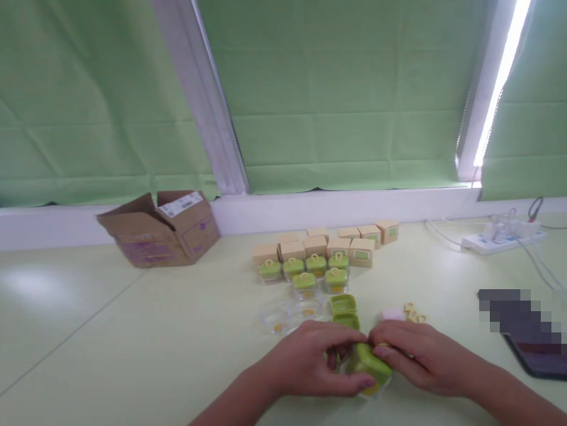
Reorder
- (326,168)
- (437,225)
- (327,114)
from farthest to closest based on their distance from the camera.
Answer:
(326,168) > (327,114) > (437,225)

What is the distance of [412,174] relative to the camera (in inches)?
28.12

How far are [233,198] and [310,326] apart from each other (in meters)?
0.592

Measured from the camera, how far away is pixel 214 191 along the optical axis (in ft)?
2.820

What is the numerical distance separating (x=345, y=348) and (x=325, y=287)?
162 millimetres

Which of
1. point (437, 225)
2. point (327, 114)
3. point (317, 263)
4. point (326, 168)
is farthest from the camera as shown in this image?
point (326, 168)

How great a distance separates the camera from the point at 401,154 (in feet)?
2.281

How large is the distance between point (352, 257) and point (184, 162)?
0.670 meters

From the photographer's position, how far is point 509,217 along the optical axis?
45.6cm

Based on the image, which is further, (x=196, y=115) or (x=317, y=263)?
(x=196, y=115)

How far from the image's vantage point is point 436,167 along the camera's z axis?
27.08 inches

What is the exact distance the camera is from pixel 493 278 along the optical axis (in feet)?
1.315

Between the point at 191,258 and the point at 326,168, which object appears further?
the point at 326,168

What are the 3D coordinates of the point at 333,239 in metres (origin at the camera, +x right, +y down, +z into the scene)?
(0.119, 0.085, 0.546)

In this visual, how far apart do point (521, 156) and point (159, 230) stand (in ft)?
3.206

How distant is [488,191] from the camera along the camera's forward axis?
58.9 centimetres

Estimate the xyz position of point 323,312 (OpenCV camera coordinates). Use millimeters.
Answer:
(70, 228, 402)

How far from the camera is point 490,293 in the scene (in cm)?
33.2

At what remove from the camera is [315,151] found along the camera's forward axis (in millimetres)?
731

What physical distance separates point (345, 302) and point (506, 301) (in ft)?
0.865

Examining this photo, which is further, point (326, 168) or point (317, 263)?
point (326, 168)

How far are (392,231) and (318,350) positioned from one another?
1.400 ft

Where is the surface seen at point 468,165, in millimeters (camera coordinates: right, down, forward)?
(603, -209, 639)
